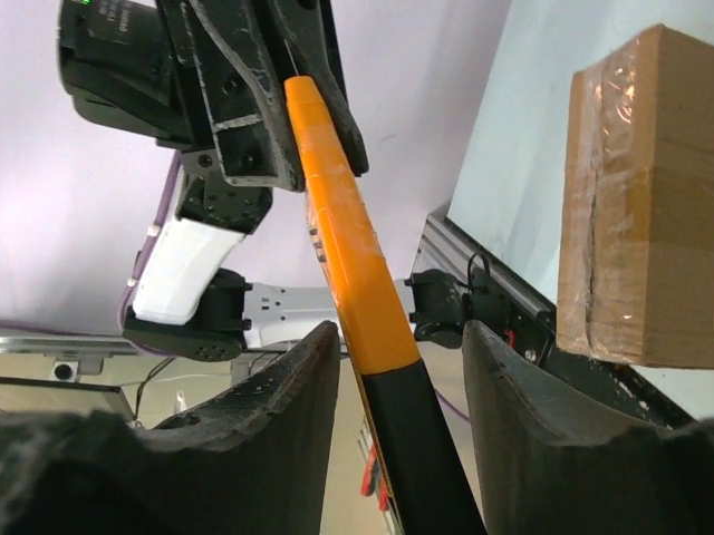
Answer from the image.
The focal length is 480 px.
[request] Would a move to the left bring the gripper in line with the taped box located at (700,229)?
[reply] no
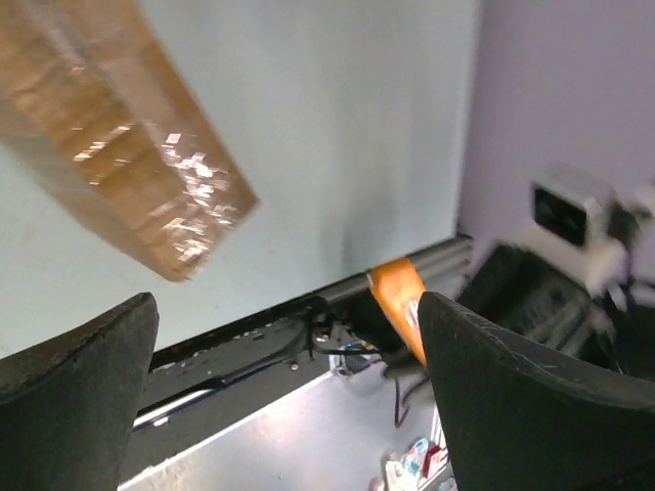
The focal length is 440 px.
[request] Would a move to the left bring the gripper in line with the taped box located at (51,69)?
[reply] yes
